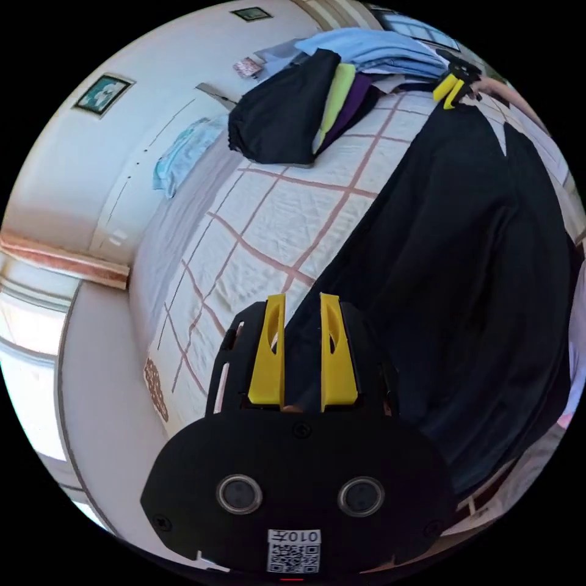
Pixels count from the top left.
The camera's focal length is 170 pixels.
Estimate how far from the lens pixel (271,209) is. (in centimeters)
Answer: ~38.9 cm
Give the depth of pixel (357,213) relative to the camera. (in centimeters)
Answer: ~28.0 cm
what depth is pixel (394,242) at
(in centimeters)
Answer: ~22.0 cm
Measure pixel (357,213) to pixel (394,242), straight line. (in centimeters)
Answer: ~9.9 cm
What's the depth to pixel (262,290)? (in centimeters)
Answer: ~35.0 cm
